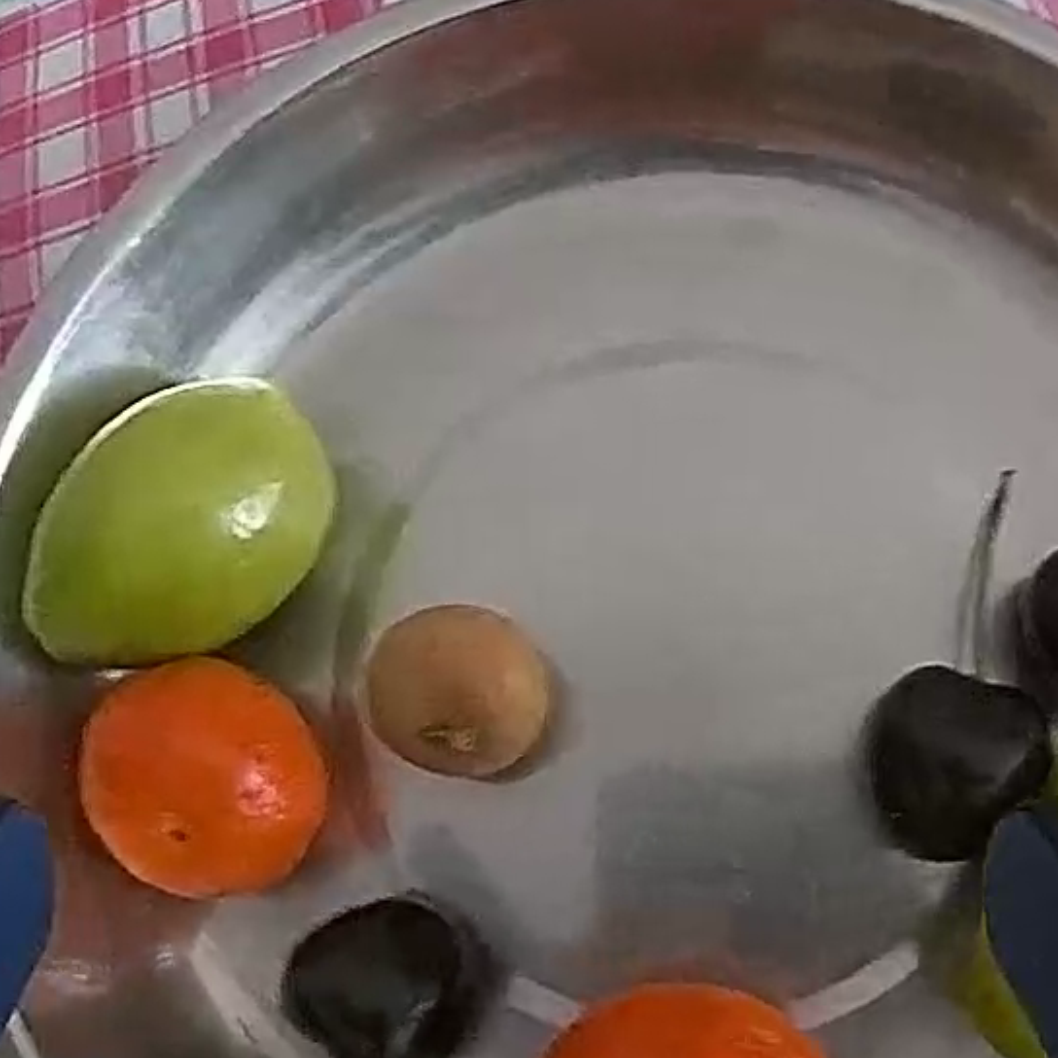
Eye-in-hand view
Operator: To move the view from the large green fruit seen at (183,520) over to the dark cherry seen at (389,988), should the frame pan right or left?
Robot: Right
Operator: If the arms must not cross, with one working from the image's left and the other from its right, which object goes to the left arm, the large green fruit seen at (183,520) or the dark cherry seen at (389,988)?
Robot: The large green fruit
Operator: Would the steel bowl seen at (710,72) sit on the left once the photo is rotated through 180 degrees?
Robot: Yes
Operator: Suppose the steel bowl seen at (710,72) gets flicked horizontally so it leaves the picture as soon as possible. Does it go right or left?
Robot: Right
